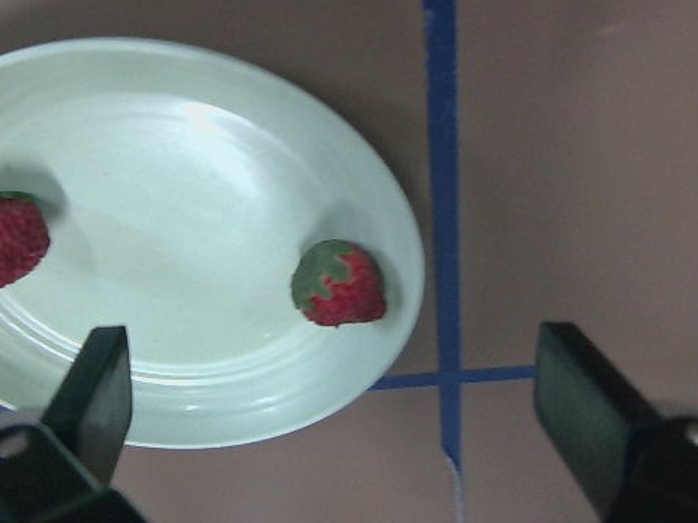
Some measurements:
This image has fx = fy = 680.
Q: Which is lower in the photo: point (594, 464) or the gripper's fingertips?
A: Point (594, 464) is lower in the photo.
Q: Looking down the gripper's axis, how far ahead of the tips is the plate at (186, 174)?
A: It's 7.9 cm.
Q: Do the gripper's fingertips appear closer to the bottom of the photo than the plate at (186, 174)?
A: Yes.
